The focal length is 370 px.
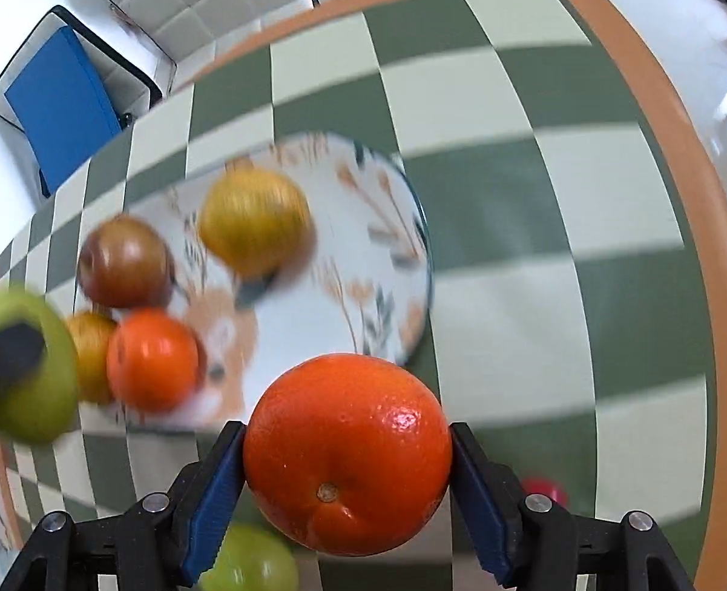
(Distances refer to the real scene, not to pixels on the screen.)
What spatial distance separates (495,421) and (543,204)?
113 millimetres

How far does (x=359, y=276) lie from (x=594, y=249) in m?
0.124

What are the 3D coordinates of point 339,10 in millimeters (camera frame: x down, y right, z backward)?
(-235, -16, -240)

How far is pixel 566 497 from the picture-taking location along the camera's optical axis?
0.483 ft

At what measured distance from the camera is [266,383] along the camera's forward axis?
7.58 inches

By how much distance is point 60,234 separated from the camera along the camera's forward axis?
311 millimetres

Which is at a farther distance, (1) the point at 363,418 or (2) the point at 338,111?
(2) the point at 338,111

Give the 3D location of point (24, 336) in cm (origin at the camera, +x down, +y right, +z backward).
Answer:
(0.8, -9.4, -7.2)

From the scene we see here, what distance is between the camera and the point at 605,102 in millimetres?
171

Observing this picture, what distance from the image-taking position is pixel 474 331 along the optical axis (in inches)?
6.95

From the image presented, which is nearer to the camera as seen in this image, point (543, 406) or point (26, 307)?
point (26, 307)

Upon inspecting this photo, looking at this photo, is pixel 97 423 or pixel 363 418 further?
pixel 97 423

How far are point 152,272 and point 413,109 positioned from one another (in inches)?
7.35

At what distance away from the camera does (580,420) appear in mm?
153

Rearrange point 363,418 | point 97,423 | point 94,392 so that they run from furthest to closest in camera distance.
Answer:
point 97,423, point 94,392, point 363,418

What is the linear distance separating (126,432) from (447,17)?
15.58 inches

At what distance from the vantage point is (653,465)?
0.444 ft

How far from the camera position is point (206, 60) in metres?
0.726

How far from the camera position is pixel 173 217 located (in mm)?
229

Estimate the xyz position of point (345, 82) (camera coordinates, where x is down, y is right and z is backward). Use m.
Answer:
(-0.145, -0.011, -0.224)

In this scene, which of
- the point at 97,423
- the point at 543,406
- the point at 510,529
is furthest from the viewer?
the point at 97,423

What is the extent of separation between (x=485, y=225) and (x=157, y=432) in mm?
252
